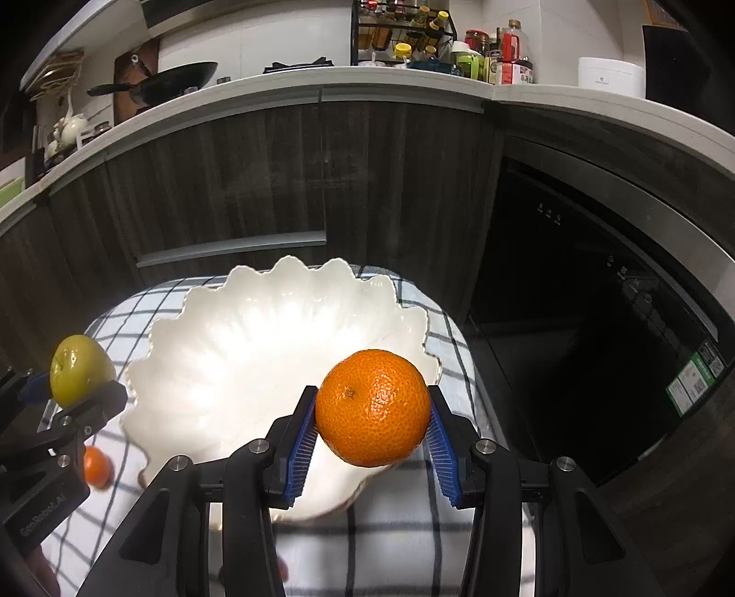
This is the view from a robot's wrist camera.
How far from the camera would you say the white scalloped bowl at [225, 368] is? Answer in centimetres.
27.3 cm.

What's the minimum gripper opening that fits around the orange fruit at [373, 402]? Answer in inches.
1.7 in.

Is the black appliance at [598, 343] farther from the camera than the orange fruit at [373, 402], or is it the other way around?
The black appliance.

